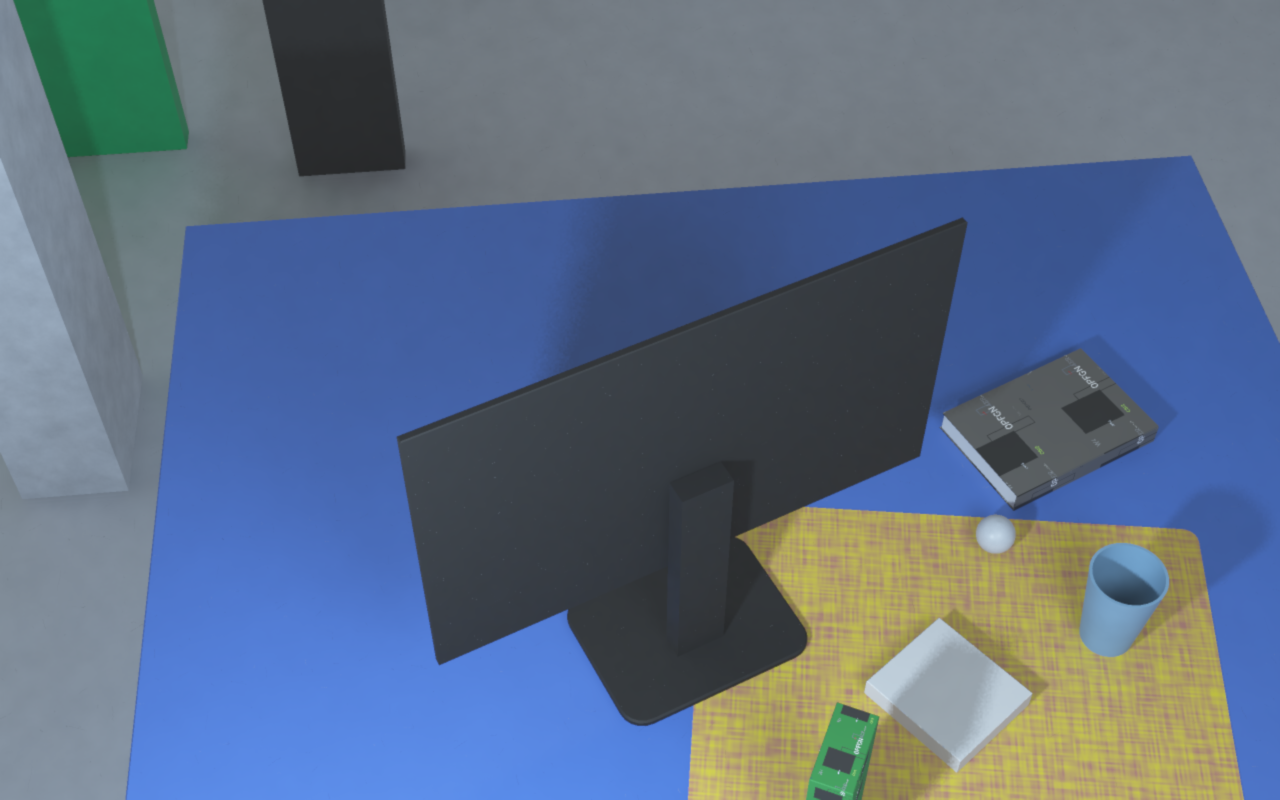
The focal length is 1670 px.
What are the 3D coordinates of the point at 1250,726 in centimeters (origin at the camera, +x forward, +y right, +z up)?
(171.5, 62.5, -33.4)

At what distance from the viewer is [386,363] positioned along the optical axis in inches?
80.20

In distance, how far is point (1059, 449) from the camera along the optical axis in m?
1.92

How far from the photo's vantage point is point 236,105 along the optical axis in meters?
3.54

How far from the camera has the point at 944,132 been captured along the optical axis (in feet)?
11.44

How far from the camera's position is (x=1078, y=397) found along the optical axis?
1.97 metres

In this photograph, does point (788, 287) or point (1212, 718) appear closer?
point (788, 287)

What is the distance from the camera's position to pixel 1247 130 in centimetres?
349.0

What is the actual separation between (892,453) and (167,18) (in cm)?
256.8

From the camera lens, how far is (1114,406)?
195.7 cm

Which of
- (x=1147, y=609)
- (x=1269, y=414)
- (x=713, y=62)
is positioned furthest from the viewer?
(x=713, y=62)

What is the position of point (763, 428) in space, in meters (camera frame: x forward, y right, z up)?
(1.579, 0.116, -0.027)

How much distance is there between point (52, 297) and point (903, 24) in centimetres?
201.9

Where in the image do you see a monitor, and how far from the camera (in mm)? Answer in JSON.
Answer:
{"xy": [678, 476], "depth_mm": 1567}

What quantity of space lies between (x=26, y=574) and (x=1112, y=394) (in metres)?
1.79

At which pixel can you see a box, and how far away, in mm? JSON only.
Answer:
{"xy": [948, 694], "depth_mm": 1710}

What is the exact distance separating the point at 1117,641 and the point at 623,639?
1.685 ft

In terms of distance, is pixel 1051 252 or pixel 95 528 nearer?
pixel 1051 252

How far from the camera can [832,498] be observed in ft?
6.25
